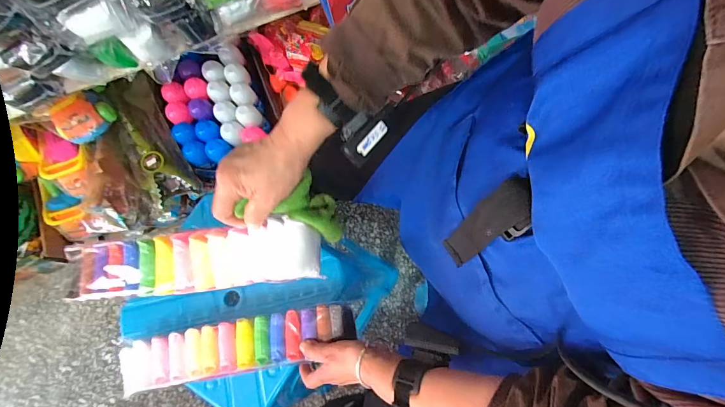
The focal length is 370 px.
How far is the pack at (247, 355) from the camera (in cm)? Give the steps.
Opposite edges: (120, 371), (349, 324)
Real size ≈ 32.9 cm
Size in pixels = √((349 − 120)² + (371 − 324)²) = 234 px
Distance from the camera = focal length × real size ÷ size in pixels = 370 × 32.9 ÷ 234 = 52.0 cm
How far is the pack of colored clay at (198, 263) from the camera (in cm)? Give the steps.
Opposite edges: (77, 277), (320, 244)
Real size ≈ 27.9 cm
Size in pixels = √((320 − 77)² + (277 − 244)²) = 245 px
Distance from the camera = focal length × real size ÷ size in pixels = 370 × 27.9 ÷ 245 = 42.1 cm
